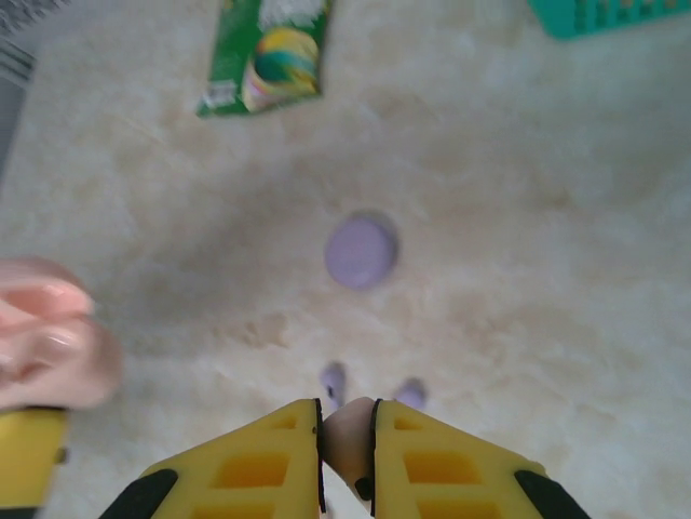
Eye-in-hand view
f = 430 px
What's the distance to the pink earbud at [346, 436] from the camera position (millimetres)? 87 mm
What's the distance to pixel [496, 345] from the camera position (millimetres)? 246 mm
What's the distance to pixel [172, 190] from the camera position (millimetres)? 421 mm
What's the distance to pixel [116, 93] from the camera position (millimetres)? 520 mm
